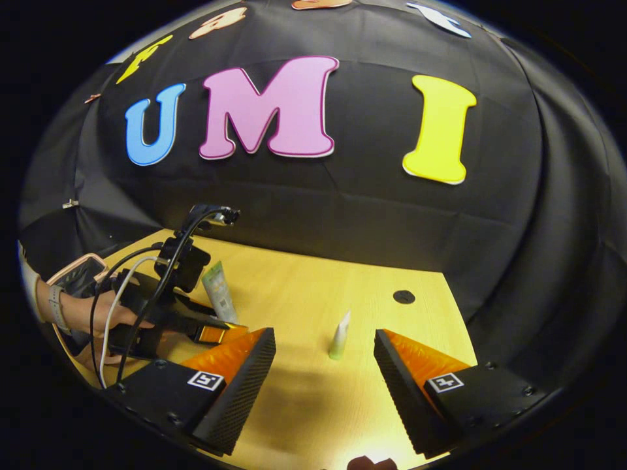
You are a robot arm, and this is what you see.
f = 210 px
> Depth reading at the spot at (451,308) (centimetres)?
About 38.0cm
> camera to the spot at (164,141) distance pls
I need it in centimetres.
About 46.2cm
> Given 80cm, is the spot at (369,126) nearer the camera than that? True or false?
True
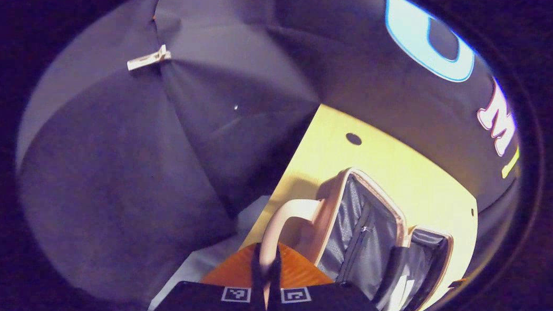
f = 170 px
> Depth reading at the spot at (373,176) (centimetres)?
About 39.5cm
> camera to the spot at (219,126) distance pls
I need it in centimetres.
About 47.7cm
> Given 100cm, is the spot at (301,117) nearer the camera than that? True or false?
True
